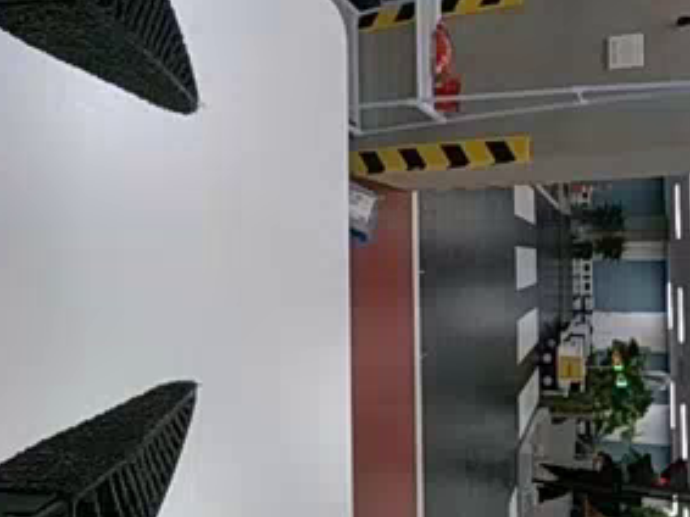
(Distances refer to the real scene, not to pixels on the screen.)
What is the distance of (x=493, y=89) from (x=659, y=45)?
62.1 centimetres

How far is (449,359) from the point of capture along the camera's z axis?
3.763 m

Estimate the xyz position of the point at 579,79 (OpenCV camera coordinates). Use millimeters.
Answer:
(893, -686, 1908)

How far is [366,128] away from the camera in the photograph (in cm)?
229.0

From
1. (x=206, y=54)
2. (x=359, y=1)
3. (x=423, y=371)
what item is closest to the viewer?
(x=206, y=54)

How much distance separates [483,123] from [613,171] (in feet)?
2.398

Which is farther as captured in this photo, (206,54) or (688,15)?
(688,15)

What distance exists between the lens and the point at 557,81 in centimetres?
194.7

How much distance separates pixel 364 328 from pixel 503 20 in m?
1.470

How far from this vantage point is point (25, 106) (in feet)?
0.970

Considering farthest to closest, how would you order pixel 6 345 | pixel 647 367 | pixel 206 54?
pixel 647 367 → pixel 206 54 → pixel 6 345

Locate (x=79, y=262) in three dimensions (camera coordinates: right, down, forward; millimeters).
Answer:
(-151, 2, 322)

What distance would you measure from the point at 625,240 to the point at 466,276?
646.9cm

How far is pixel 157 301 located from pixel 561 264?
389.95 inches

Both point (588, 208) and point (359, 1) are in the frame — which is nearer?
point (359, 1)

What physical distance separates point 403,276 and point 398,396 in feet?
2.146

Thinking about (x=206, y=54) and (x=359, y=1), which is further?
(x=359, y=1)

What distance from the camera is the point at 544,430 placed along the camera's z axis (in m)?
7.710

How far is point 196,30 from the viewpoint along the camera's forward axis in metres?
0.402

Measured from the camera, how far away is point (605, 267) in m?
9.019

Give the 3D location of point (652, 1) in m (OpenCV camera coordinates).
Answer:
(1.128, -0.950, 1.792)

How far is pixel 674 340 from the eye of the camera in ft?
26.385

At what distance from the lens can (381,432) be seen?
2.662 metres
